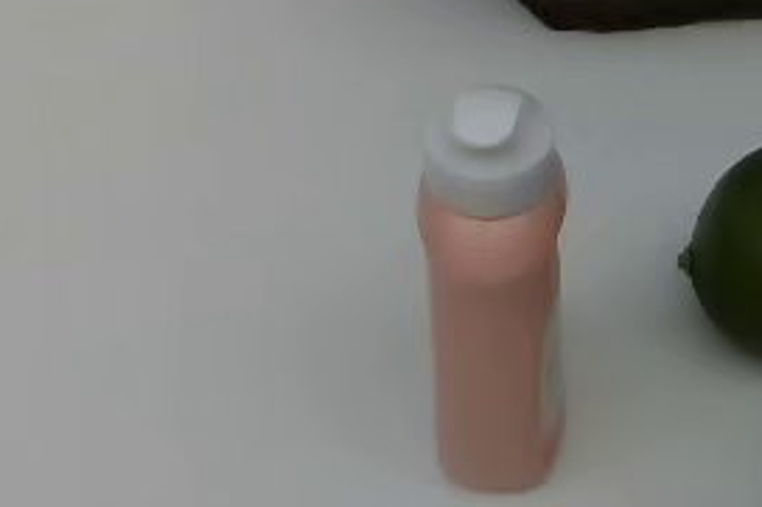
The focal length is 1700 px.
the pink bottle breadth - 0.028 meters.
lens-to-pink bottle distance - 0.350 meters.
